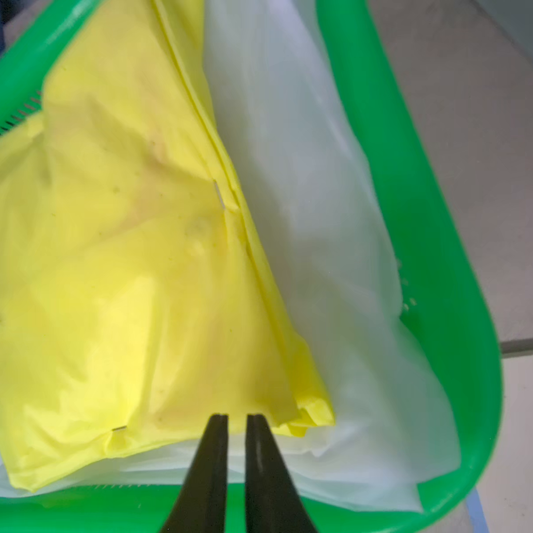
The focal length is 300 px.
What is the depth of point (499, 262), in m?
0.165
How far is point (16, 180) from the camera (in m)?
0.164
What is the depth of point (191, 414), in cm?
12.3
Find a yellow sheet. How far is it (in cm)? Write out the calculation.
Position in the image: (129, 332)
Edges: (51, 70), (169, 442)
Size in pixels = √((169 − 51)² + (442 − 70)²) = 390 px
Real size ≈ 17.6 cm
Depth = focal length × real size / size in pixels = 300 × 17.6 / 390 = 13.5 cm
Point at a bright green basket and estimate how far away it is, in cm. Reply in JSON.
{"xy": [446, 317], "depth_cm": 10.0}
